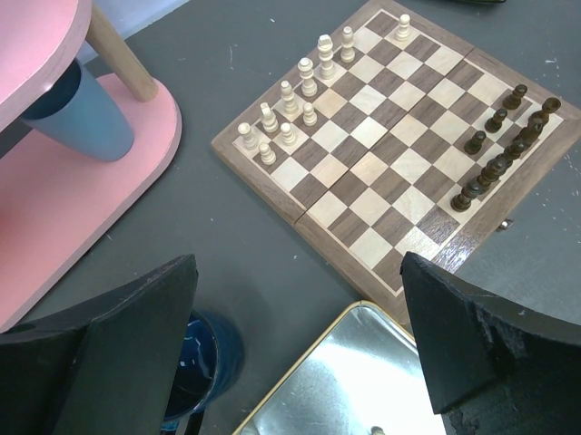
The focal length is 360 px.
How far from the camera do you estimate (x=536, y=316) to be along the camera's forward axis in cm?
8.3

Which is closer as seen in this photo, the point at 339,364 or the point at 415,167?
the point at 339,364

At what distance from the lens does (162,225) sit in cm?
41.1

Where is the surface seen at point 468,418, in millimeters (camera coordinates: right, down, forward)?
(45, 52, 91)

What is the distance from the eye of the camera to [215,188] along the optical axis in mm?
416

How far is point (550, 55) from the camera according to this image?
407 mm

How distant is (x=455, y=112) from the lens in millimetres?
374

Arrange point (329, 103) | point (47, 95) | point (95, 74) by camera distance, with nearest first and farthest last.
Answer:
point (47, 95)
point (329, 103)
point (95, 74)

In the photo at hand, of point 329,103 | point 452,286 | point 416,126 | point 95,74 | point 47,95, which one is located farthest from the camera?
point 95,74

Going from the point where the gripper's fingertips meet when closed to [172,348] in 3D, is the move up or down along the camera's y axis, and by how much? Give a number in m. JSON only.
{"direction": "down", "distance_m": 0.026}

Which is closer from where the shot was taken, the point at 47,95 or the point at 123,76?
the point at 47,95

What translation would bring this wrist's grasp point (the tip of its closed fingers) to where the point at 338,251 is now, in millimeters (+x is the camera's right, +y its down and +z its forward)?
(41, 13, 197)

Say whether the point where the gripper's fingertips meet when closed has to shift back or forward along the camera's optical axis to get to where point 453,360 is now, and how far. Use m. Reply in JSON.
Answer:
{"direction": "back", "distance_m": 0.050}

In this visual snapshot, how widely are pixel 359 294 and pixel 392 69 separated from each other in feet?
0.84

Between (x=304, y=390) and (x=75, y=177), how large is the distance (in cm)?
35.1

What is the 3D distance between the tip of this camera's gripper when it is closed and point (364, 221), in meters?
0.21

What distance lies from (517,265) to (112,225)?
44.3 cm

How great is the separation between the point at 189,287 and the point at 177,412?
0.19m

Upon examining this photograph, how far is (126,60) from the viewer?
38.1 centimetres

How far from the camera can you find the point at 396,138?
0.38 meters

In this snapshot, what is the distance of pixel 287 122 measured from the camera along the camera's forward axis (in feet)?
1.31

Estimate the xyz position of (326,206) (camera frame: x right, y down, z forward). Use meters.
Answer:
(0.032, -0.012, 0.362)

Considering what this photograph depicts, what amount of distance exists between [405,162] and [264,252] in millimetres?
175

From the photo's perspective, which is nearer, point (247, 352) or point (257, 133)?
point (247, 352)

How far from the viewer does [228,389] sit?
0.33 m

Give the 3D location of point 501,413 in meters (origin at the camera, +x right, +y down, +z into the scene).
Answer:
(0.045, 0.043, 0.077)

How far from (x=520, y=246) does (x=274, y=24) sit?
0.41m
